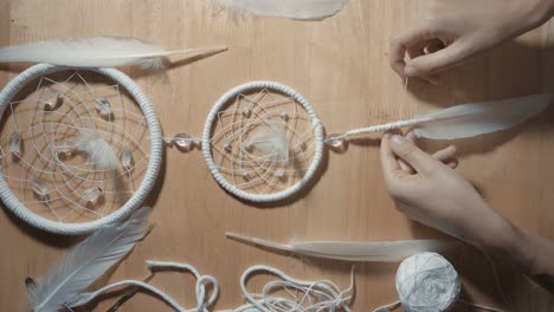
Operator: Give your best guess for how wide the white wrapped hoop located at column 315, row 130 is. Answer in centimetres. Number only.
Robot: 14.5
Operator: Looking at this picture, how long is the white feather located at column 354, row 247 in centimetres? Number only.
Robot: 26.6
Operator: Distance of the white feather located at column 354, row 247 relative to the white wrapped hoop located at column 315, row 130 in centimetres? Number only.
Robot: 14.7
